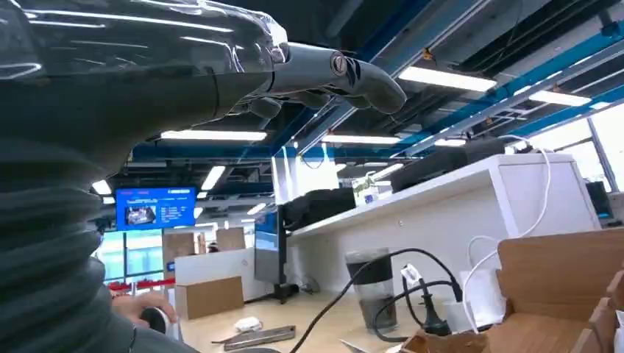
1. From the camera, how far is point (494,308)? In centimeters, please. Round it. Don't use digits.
forty-two centimetres
